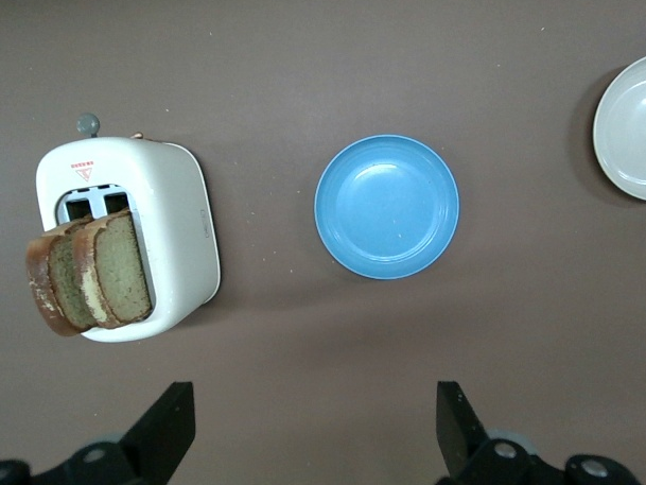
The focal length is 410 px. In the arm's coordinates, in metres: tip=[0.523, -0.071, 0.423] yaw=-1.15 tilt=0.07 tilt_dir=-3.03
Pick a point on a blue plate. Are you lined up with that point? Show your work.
Blue plate: pixel (387, 198)
Spot straight below the gripper: (342, 231)
Gap right in the image ≈ 0.065 m
Gap up in the image ≈ 0.044 m
Image right, in the arm's axes = (cos(yaw), sin(yaw)) = (cos(-1.15), sin(-1.15)) = (0.408, -0.913)
Image up, in the arm's axes = (-sin(yaw), cos(yaw)) = (0.913, 0.408)
Move = gap right × image right + gap up × image up = 0.065 × (0.408, -0.913) + 0.044 × (0.913, 0.408) = (0.067, -0.041) m
New position = tip + move = (0.523, -0.071) + (0.067, -0.041) = (0.590, -0.112) m
Distance to move = √(0.067² + (-0.041)²) = 0.079 m
Lined up (within 0.02 m)? 0.079 ≥ 0.02, so no
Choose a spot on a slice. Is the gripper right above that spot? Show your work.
Slice: pixel (57, 294)
Spot straight below the gripper: (342, 231)
Gap right in the image ≈ -0.253 m
Gap up in the image ≈ -0.018 m
Image right, in the arm's axes = (cos(yaw), sin(yaw)) = (cos(-1.15), sin(-1.15)) = (0.408, -0.913)
Image up, in the arm's axes = (-sin(yaw), cos(yaw)) = (0.913, 0.408)
Move = gap right × image right + gap up × image up = -0.253 × (0.408, -0.913) + (-0.018) × (0.913, 0.408) = (-0.120, 0.224) m
New position = tip + move = (0.523, -0.071) + (-0.120, 0.224) = (0.403, 0.153) m
Distance to move = √((-0.120)² + 0.224²) = 0.254 m
Lined up (within 0.02 m)? 0.254 ≥ 0.02, so no
